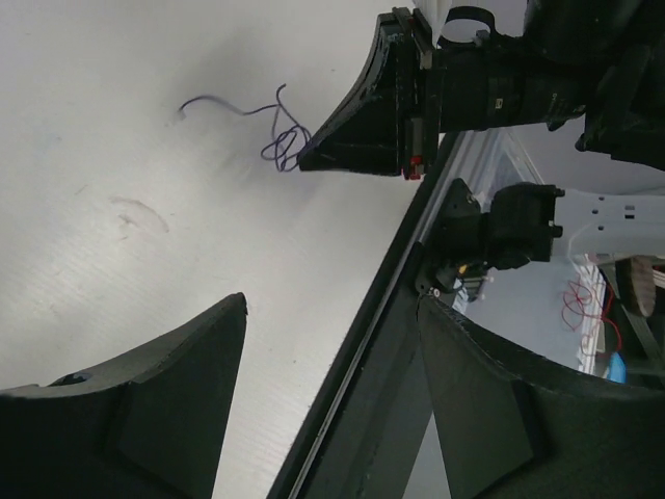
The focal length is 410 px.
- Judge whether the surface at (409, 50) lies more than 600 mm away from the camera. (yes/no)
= No.
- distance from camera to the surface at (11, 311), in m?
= 0.252
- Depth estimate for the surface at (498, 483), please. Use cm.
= 7.9
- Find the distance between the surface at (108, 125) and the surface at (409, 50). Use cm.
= 22.2
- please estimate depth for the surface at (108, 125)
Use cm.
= 30.0
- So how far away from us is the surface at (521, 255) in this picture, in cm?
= 44.8
